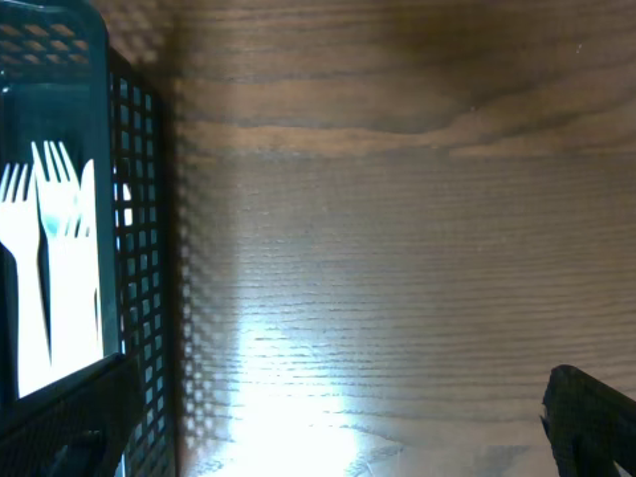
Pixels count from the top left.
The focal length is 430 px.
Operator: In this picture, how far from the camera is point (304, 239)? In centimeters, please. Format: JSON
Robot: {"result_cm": 26.1}
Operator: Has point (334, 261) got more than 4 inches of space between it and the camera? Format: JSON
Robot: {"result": true}
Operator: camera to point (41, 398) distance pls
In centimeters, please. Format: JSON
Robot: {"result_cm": 7.6}
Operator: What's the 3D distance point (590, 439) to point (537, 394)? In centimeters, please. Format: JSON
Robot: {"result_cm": 20.8}
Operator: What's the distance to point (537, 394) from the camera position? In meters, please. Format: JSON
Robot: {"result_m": 0.257}
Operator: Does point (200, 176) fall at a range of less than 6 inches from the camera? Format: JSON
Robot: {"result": false}
